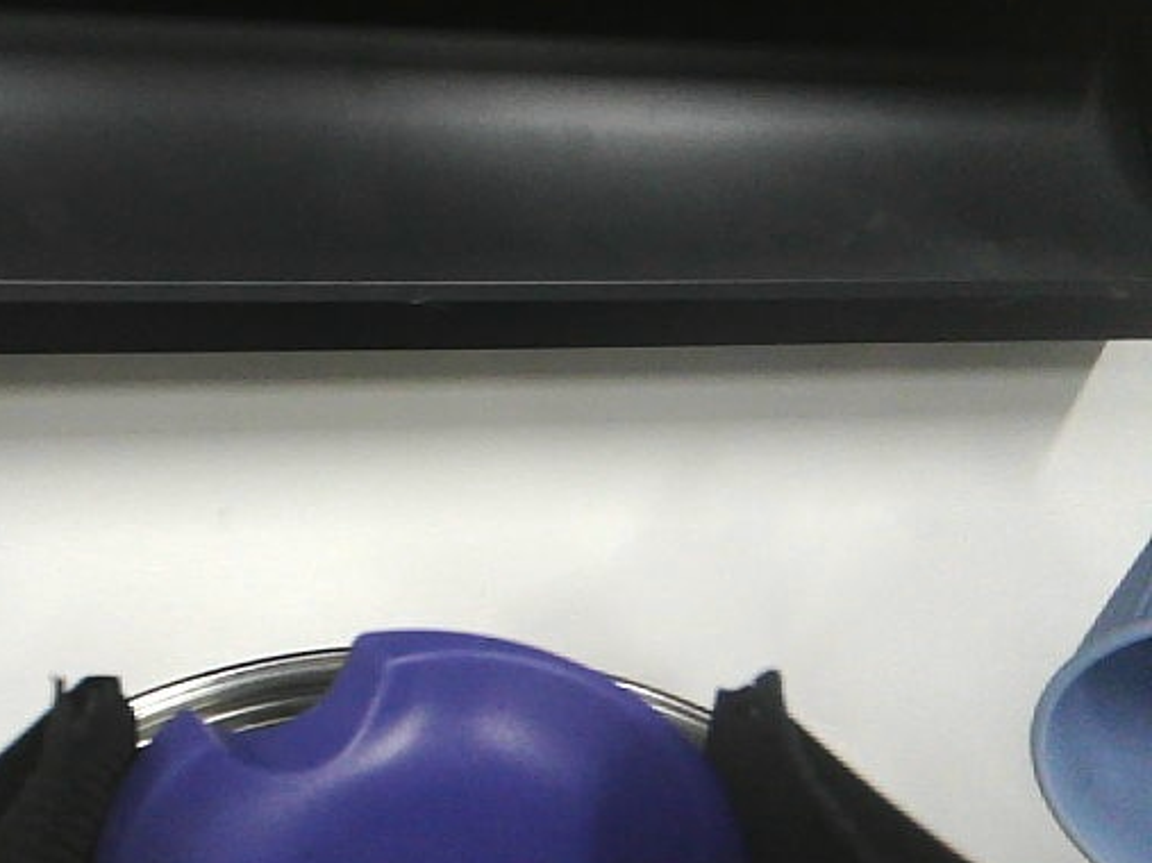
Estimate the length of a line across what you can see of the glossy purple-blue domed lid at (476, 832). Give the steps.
Real span ≈ 5.7 cm
Endpoints: (110, 832), (735, 832)
Span in the image = 735 - 110 = 625 px
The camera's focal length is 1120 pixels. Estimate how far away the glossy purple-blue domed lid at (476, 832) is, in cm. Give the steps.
Distance = focal length * real span / span in the image = 1120 * 5.7 / 625 = 10.2 cm
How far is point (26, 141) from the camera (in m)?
0.342
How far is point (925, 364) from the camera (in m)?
0.468
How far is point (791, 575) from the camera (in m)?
0.478
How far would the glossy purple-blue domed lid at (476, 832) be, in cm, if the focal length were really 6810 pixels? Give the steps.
Distance = focal length * real span / span in the image = 6810 * 5.7 / 625 = 62.1 cm
